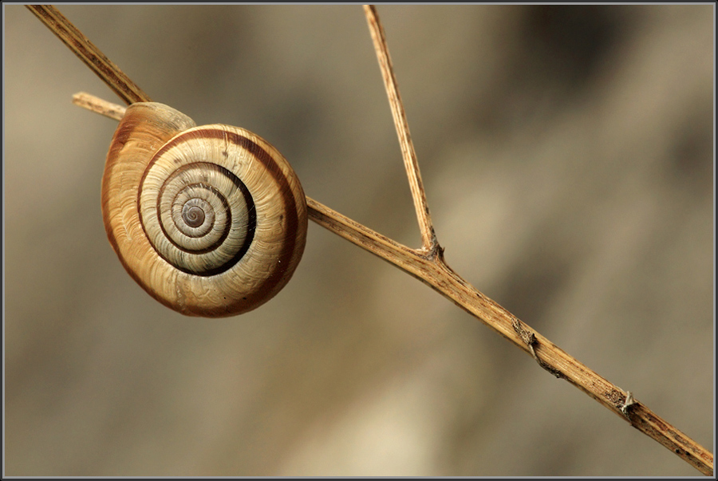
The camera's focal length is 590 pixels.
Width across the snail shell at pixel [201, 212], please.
16 millimetres
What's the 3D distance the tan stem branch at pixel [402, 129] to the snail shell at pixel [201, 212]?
15 millimetres
